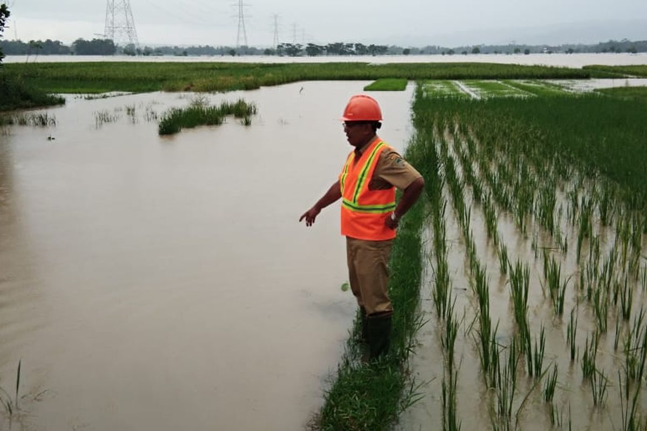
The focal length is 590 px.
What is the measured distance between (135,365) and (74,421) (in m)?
0.48

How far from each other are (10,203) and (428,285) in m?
4.91

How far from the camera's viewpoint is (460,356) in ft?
9.92

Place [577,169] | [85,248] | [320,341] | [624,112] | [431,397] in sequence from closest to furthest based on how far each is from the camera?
[431,397], [320,341], [85,248], [577,169], [624,112]

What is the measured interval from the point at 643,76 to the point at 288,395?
113ft

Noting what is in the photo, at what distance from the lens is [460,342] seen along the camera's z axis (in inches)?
125

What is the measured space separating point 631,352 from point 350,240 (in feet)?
5.04

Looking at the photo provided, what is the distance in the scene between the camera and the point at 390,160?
99.0 inches

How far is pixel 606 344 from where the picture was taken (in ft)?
10.2

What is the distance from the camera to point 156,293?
396cm

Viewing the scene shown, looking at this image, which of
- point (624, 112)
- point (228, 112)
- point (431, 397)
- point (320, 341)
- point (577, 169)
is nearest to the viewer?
point (431, 397)

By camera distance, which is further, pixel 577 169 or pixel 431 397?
pixel 577 169

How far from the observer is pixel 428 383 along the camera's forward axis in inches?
109

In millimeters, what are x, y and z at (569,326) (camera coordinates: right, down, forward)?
(1289, 582, 3088)

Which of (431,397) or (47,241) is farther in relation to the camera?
(47,241)

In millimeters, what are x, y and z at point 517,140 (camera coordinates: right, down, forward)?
(2964, -1139, 8969)

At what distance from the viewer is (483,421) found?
2504mm

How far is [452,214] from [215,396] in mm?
3688

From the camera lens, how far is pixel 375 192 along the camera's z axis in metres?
2.59

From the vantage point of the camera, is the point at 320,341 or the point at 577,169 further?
the point at 577,169

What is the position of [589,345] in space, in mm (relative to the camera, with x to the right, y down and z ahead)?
(1426, 699, 3158)

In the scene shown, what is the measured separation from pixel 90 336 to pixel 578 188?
5.09 m

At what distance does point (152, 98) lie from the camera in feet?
67.9
